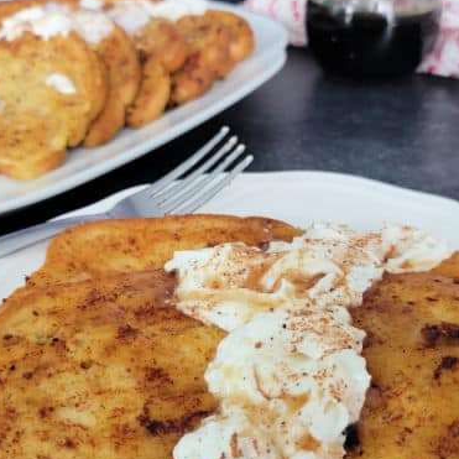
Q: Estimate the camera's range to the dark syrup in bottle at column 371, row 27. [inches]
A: 23.3 inches.
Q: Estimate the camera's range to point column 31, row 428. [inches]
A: 12.2 inches.
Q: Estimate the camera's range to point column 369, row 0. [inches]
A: 23.0 inches.
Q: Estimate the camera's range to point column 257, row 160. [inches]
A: 20.7 inches.
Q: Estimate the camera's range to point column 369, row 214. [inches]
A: 16.4 inches.
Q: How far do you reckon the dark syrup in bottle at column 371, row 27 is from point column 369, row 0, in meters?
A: Roughly 0.015 meters.
